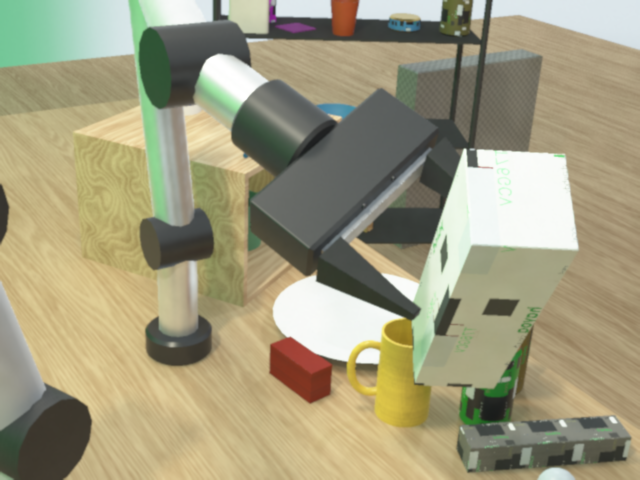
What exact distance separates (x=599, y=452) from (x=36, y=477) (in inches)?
23.86

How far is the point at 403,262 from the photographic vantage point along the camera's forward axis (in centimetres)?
314.6

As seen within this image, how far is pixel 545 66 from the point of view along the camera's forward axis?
18.531ft

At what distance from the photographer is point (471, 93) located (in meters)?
3.122

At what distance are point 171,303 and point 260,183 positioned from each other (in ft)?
1.532

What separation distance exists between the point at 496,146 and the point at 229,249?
217.5cm

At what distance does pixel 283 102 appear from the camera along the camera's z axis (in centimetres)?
69.8

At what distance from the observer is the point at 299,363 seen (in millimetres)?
1107

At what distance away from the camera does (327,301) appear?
4.352ft

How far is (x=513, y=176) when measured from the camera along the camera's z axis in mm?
576

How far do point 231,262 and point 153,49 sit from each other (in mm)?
590

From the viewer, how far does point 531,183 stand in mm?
574

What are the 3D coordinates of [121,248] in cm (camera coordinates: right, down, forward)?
(-29.9, 1.3, 138.0)

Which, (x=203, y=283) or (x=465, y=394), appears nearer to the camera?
(x=465, y=394)

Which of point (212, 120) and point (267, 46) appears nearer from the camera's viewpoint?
point (212, 120)

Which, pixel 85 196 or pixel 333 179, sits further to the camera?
pixel 85 196

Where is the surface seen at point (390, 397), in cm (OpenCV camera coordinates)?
(8.2, 18.3, 106.3)
